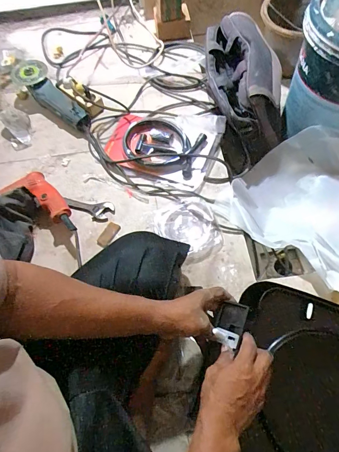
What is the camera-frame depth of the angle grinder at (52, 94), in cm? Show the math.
Edge pixels: (18, 63), (88, 127)
Physical size parallel to the image plane ≈ 27.3 cm
Size in pixels = sqrt((88 - 18)^2 + (127 - 63)^2) = 95 px
Focal length ≈ 310 px
Depth = focal length * physical size / size in pixels = 310 * 27.3 / 95 = 89.1 cm
